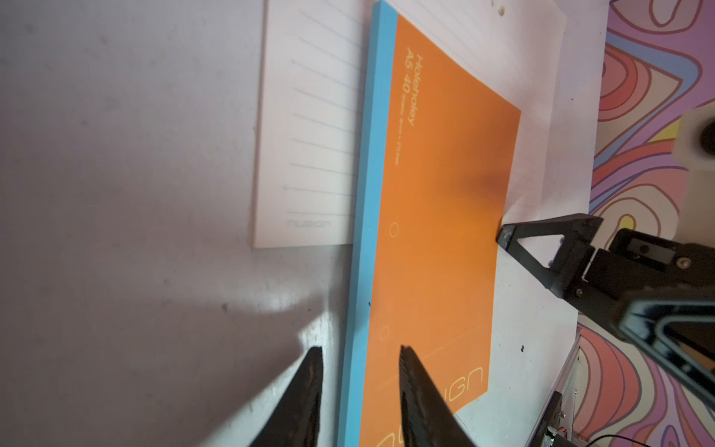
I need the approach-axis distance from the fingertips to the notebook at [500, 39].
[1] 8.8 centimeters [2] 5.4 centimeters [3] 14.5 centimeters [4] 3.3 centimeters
[3] 14.5 centimeters
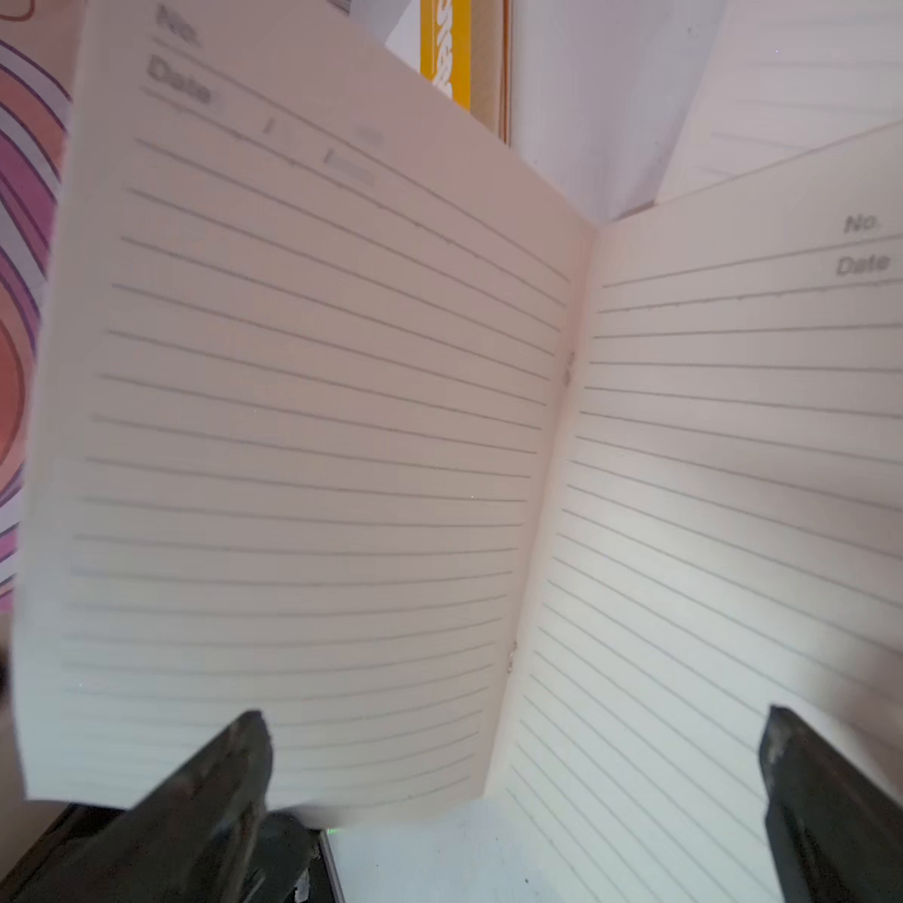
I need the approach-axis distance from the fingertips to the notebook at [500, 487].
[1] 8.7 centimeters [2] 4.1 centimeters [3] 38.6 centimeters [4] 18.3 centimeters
[1] 8.7 centimeters
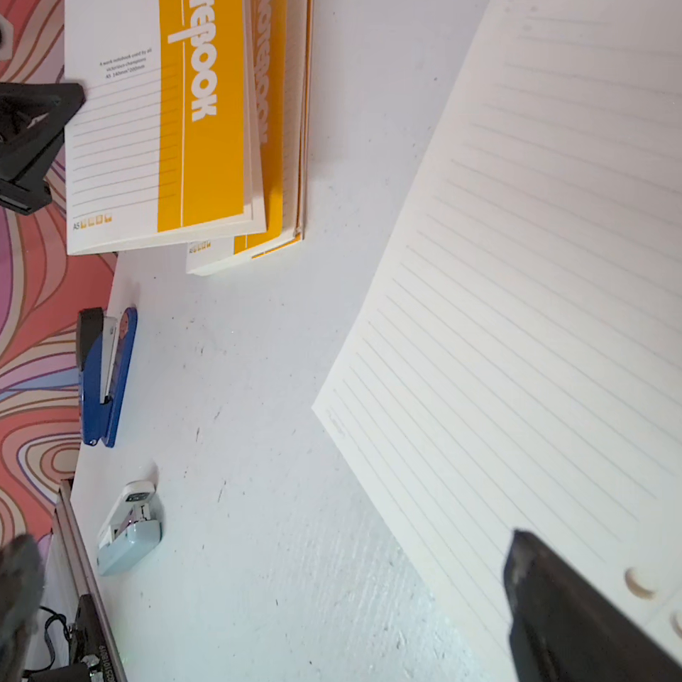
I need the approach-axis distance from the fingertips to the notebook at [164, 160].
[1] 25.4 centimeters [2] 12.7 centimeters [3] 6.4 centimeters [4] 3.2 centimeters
[1] 25.4 centimeters
